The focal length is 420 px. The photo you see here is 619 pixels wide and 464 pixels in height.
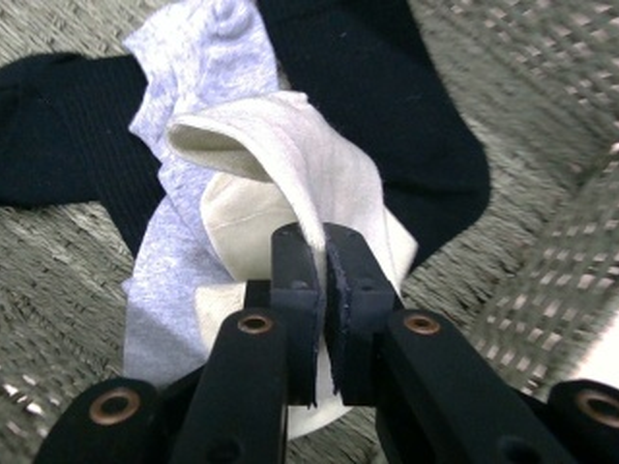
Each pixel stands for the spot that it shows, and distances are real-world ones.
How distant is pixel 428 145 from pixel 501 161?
4.2 centimetres

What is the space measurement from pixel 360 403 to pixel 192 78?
0.160 meters

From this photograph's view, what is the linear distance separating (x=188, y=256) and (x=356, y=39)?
0.134 m

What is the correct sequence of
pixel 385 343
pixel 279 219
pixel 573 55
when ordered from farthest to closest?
pixel 573 55
pixel 279 219
pixel 385 343

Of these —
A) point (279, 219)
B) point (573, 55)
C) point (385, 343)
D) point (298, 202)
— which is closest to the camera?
point (385, 343)

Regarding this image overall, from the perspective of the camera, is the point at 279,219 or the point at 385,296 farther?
the point at 279,219

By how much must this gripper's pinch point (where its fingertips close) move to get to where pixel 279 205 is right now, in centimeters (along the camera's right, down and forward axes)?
(-1.2, -1.7, 6.2)

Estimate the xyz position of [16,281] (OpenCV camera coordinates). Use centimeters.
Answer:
(-14.4, 2.4, 19.5)

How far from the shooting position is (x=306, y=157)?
0.131m

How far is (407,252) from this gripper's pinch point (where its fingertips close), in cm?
10.2

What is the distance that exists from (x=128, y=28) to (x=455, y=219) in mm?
191

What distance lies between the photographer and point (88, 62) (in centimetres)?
19.1

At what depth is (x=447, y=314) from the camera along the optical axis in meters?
0.216

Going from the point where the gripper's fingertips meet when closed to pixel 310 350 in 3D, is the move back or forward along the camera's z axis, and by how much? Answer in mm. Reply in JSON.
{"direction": "back", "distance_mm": 31}

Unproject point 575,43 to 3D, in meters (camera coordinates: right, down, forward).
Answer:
(0.116, -0.083, 0.193)

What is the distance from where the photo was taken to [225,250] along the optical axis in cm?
17.5

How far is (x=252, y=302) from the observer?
0.089 metres

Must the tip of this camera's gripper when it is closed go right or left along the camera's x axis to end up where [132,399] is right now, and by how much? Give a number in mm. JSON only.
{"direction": "left", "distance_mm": 25}

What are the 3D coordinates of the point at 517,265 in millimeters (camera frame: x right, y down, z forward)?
(105, 17, 221)

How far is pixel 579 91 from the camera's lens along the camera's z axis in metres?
0.215

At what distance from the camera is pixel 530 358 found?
168 millimetres

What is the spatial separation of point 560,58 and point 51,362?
26.8 centimetres

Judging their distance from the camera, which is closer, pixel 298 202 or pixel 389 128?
pixel 298 202

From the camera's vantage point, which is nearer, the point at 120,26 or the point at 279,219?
the point at 279,219

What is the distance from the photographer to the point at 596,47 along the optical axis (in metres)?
0.189

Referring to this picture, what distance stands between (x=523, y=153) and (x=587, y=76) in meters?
0.042

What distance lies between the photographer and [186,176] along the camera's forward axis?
17.9 cm
